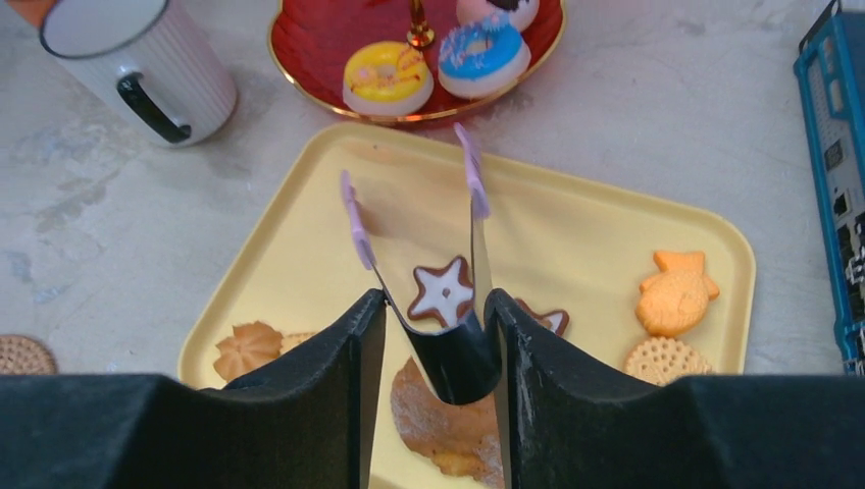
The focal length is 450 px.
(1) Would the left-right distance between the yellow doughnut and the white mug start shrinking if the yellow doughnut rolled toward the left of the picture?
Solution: Yes
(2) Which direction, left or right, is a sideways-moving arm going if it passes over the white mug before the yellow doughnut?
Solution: Right
